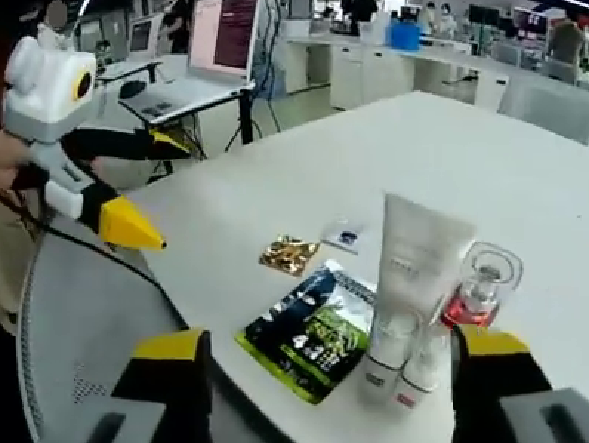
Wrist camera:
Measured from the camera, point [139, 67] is 47.9 inches away.
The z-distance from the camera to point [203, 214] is 19.5 inches.
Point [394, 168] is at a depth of 23.3 inches.
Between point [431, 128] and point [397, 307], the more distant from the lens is point [431, 128].
